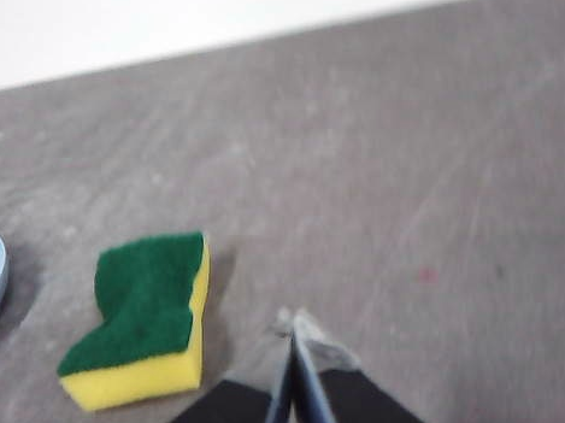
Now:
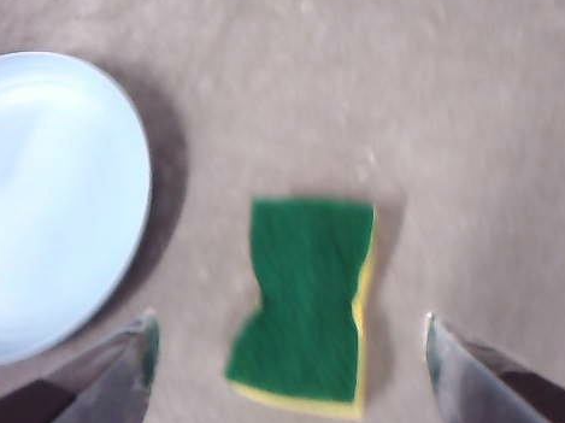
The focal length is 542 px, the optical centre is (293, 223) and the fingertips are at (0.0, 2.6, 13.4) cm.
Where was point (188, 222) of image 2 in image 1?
[40, 313]
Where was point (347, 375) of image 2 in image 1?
[180, 329]
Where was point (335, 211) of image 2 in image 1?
[170, 241]
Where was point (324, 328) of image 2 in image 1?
[159, 307]
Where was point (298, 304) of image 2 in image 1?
[135, 299]
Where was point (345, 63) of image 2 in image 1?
[185, 197]
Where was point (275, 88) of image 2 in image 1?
[128, 221]
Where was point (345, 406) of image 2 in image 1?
[176, 354]
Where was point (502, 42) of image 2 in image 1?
[295, 166]
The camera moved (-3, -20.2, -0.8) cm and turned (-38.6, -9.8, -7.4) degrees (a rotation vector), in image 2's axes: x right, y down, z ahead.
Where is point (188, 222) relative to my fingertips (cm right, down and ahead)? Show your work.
Match in image 1: (40, 313)
Lens distortion: small
With the camera's turn undone = (40, 313) rotated by (38.6, 9.8, 7.4) degrees = (136, -105)
Shift in y = -105 − 222 = -327 px
Pixels from centre = -105 − 223 = -328 px
Depth = (focal length × move down − pixels from centre × move ahead) / shift = (542 × (-20.2) − (-328) × (-0.8)) / (-327) = (-10948.4 − 262.4) / (-327) = -11210.8 / (-327) = 34.3 cm
Right of the camera = (x − centre x) × depth / focal length = (188 − 293) × 34.3 / 542 = -6.6 cm
Down from the camera = (y − centre y) × depth / focal length = (222 − 223) × 34.3 / 542 = -0.1 cm
From the fingertips = (right, down, depth) − fingertips = (-6.6, -0.1, 34.3) − (0.0, 2.6, 13.4) = (-6.6, -2.7, 20.9) cm
Between the fingers? no
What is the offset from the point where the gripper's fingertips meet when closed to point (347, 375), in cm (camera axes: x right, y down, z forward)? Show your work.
Match in image 1: (180, 329)
Lens distortion: small
With the camera's turn undone = (180, 329) rotated by (38.6, 9.8, 7.4) degrees = (283, -69)
Shift in y = -69 − 375 = -444 px
Pixels from centre = -69 − 223 = -292 px
Depth = (focal length × move down − pixels from centre × move ahead) / shift = (542 × (-20.2) − (-292) × (-0.8)) / (-444) = (-10948.4 − 233.6) / (-444) = -11182 / (-444) = 25.2 cm
Right of the camera = (x − centre x) × depth / focal length = (347 − 293) × 25.2 / 542 = 2.5 cm
Down from the camera = (y − centre y) × depth / focal length = (375 − 223) × 25.2 / 542 = 7.1 cm
From the fingertips = (right, down, depth) − fingertips = (2.5, 7.1, 25.2) − (0.0, 2.6, 13.4) = (2.5, 4.5, 11.8) cm
Between the fingers? no
